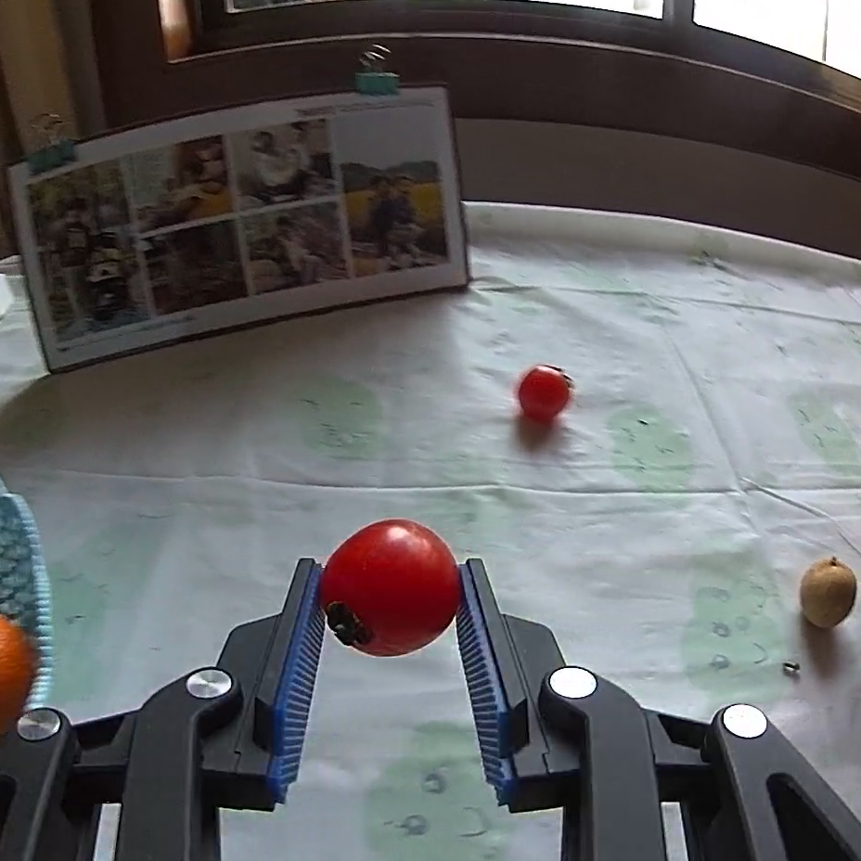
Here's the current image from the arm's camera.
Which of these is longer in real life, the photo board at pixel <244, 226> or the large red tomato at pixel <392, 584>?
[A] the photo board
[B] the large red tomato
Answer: A
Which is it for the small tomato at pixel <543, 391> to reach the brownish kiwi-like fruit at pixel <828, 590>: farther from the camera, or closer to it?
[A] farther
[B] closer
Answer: B
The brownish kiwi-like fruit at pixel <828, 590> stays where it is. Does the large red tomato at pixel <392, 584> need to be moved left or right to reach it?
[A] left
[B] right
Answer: B
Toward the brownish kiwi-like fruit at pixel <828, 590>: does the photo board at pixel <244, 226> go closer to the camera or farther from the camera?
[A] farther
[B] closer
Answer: B
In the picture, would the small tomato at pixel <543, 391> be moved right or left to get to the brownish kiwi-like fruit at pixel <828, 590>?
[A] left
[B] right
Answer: B
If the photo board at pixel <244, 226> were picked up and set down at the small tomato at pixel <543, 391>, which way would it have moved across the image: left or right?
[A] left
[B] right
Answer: B
